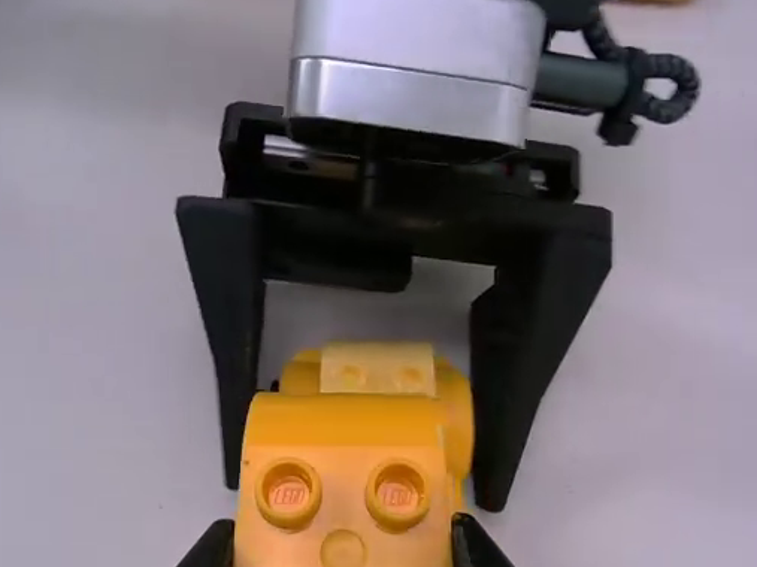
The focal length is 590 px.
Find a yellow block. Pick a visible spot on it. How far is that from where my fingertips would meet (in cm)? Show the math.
Where the fingertips would meet: at (342, 551), depth ≈ 9.5 cm
Yellow block: at (357, 452), depth ≈ 9.8 cm
Ahead = object depth - fingertip depth = 9.8 - 9.5 = 0.3 cm
Right of the fingertips ≈ 0.3 cm
Down from the fingertips ≈ -1.5 cm
Total distance = √(ahead² + right² + down²) = √(0.3² + 0.3² + (-1.5)²) = 1.6 cm
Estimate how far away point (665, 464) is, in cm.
19.1
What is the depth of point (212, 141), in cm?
27.5
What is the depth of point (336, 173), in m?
0.157
